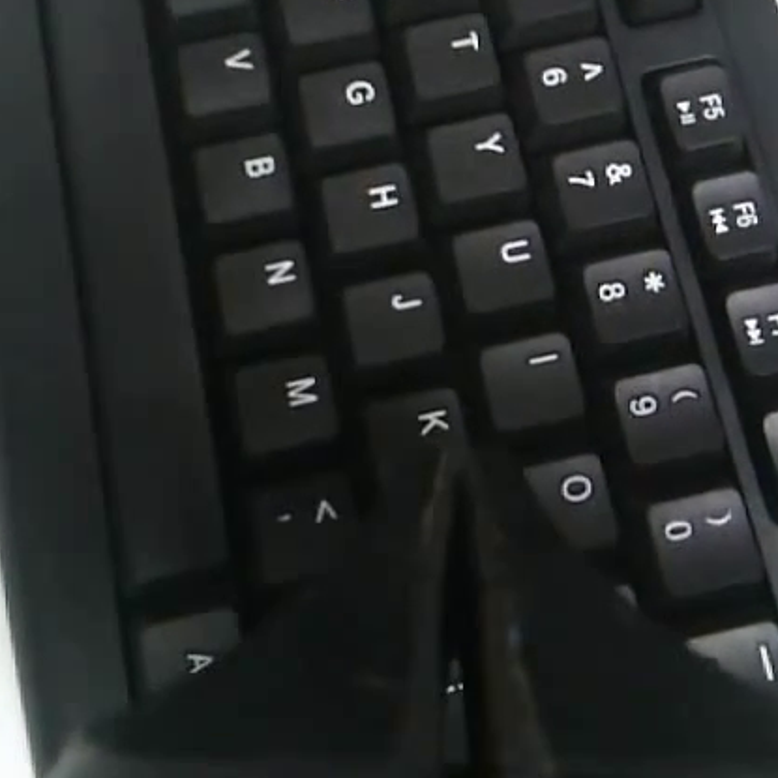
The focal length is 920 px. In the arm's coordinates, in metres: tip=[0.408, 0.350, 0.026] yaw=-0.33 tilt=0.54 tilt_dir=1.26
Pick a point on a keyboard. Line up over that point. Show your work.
Keyboard: pixel (342, 182)
Where the gripper would land: (455, 551)
Offset right in the image: about -0.019 m
Offset up in the image: about 0.059 m
Image right, in the arm's axes = (cos(yaw), sin(yaw)) = (cos(-0.33), sin(-0.33)) = (0.946, -0.324)
Image up, in the arm's axes = (-sin(yaw), cos(yaw)) = (0.324, 0.946)
Move = offset right * image right + offset up * image up = -0.019 * (0.946, -0.324) + 0.059 * (0.324, 0.946) = (0.001, 0.062) m
Target = tip + move = (0.408, 0.350) + (0.001, 0.062) = (0.409, 0.412) m
Length of the move = sqrt(0.001^2 + 0.062^2) = 0.062 m
Already lined up (within 0.02 m)? 0.062 >= 0.02, so no
